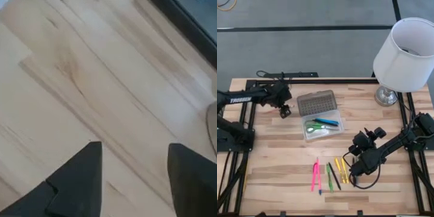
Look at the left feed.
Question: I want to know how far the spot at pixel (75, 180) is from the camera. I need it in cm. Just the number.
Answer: 7.5

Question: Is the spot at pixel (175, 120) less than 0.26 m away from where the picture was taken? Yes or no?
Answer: no

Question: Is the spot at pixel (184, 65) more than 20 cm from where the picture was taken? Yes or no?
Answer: yes

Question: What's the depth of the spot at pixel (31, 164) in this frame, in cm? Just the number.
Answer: 20.7

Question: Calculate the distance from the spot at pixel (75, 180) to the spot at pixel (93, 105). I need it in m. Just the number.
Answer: 0.192

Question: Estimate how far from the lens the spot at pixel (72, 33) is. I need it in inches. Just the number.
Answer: 11.6

